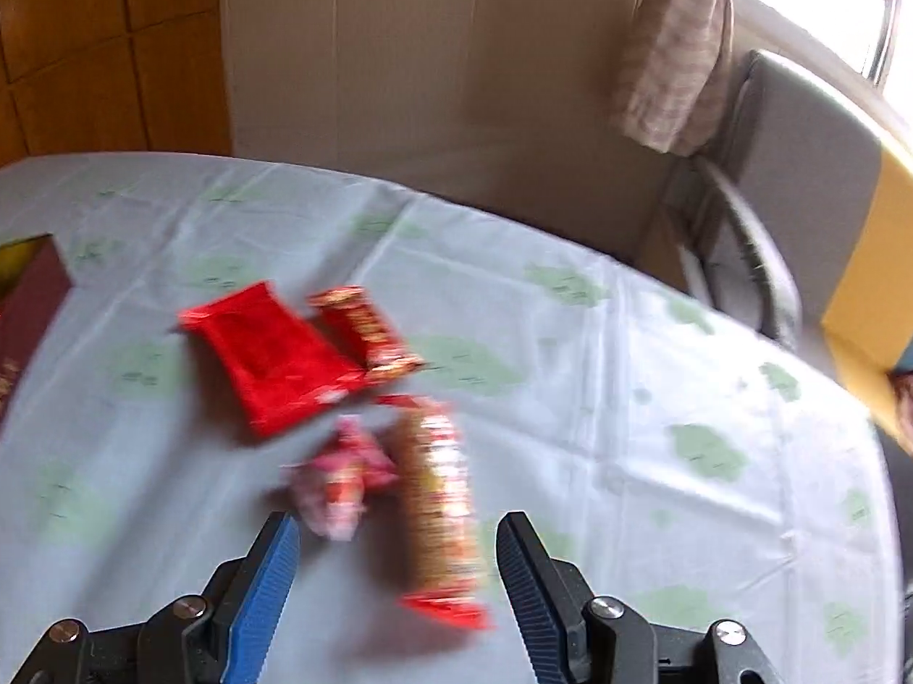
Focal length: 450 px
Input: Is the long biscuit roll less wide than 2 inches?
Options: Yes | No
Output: Yes
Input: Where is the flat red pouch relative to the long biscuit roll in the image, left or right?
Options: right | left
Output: left
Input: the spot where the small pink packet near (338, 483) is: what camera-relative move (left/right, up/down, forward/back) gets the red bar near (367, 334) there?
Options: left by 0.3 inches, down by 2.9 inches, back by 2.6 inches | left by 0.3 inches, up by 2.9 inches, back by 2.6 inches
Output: left by 0.3 inches, down by 2.9 inches, back by 2.6 inches
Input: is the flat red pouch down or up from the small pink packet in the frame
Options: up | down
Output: up
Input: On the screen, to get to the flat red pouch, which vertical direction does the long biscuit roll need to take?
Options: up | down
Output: up
